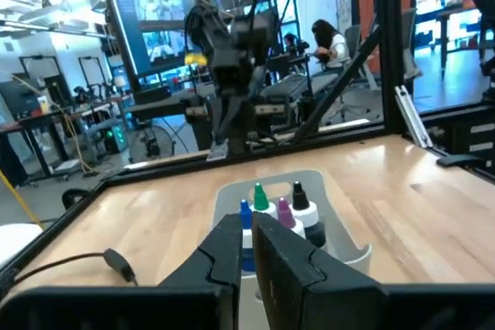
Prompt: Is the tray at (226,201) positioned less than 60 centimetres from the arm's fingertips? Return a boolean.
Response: true

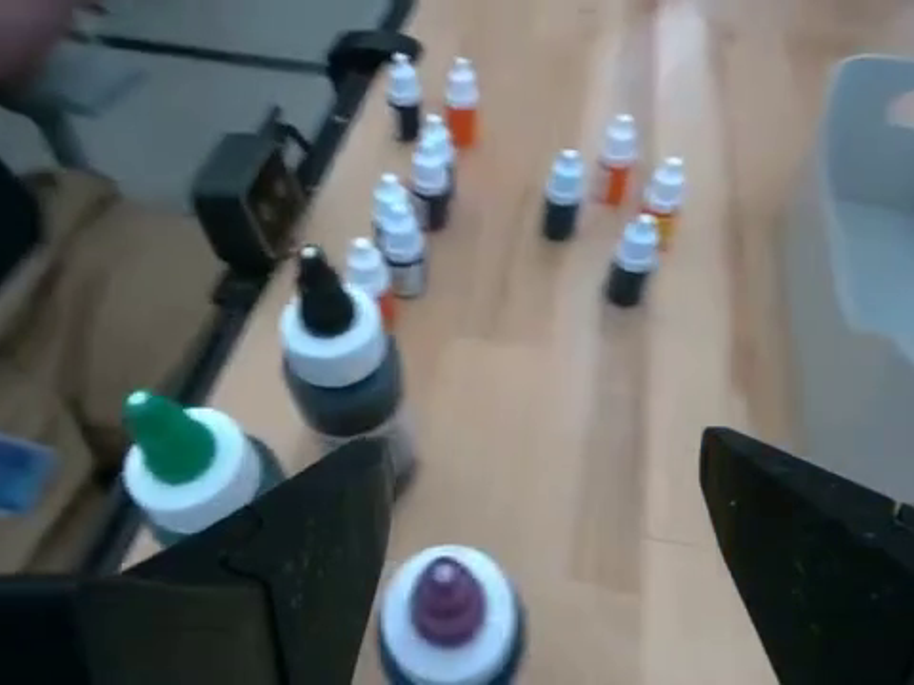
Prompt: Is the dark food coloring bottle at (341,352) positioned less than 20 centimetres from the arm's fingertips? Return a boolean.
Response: true

